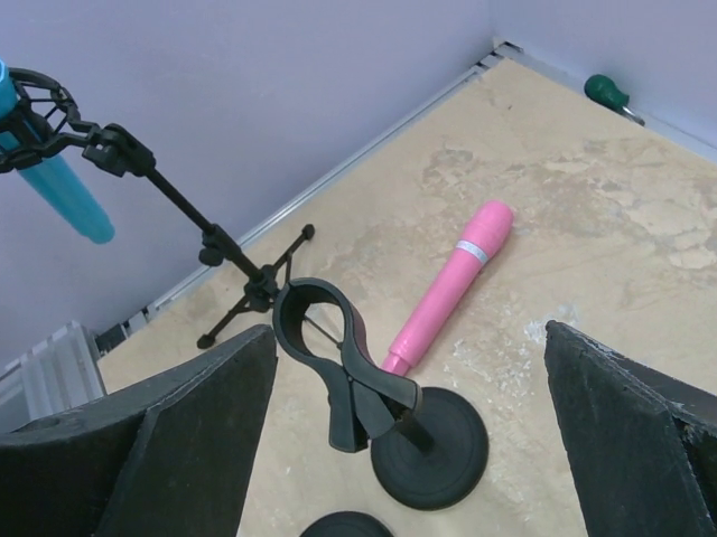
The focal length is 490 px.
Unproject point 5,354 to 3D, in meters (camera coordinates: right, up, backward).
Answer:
(-0.447, -0.110, -0.665)

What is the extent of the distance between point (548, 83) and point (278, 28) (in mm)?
358

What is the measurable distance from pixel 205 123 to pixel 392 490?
466 mm

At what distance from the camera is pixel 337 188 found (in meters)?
0.667

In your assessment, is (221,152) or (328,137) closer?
(221,152)

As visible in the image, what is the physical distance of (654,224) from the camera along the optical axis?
48.3cm

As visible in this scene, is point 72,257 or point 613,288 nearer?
point 613,288

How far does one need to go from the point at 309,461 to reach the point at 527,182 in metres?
0.393

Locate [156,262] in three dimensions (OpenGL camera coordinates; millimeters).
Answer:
(-272, 8, -693)

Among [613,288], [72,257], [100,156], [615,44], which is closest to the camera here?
[100,156]

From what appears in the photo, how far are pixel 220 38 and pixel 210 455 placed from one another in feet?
1.815

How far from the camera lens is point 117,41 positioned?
1.688ft

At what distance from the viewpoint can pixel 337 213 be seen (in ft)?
2.110

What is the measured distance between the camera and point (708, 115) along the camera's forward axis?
507mm

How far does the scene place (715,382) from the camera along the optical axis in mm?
388

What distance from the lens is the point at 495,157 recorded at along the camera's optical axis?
604mm

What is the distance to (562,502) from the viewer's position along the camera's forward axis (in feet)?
1.257

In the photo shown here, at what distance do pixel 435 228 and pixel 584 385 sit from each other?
47.5 centimetres

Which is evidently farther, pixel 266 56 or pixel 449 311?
pixel 266 56

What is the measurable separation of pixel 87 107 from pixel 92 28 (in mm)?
80

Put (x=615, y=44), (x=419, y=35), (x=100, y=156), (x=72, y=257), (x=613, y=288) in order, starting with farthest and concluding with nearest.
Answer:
(x=419, y=35) > (x=72, y=257) > (x=615, y=44) > (x=613, y=288) > (x=100, y=156)

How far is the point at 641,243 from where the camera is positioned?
47.7cm

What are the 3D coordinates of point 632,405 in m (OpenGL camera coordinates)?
(0.051, -0.026, -0.085)
